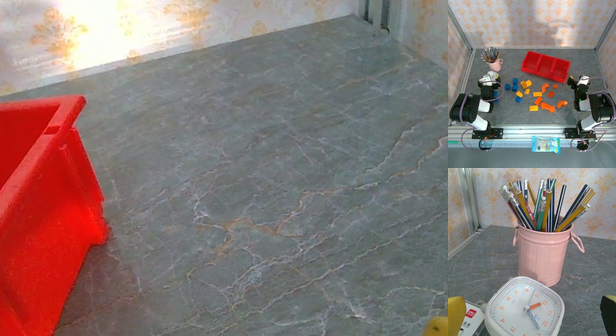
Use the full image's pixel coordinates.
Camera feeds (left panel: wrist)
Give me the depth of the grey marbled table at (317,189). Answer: roughly 26.5 cm
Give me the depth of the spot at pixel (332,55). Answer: roughly 40.7 cm
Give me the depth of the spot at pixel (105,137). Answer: roughly 34.2 cm
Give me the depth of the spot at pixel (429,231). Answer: roughly 23.0 cm
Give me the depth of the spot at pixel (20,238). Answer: roughly 17.2 cm
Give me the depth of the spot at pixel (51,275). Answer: roughly 20.0 cm
